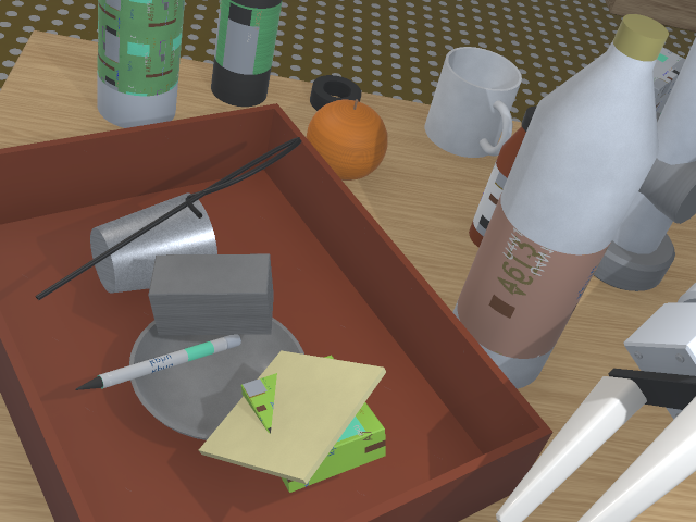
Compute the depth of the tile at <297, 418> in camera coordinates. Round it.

57cm

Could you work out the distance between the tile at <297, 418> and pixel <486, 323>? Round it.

19cm

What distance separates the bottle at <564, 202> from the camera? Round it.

59cm

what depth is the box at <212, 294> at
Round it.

62cm

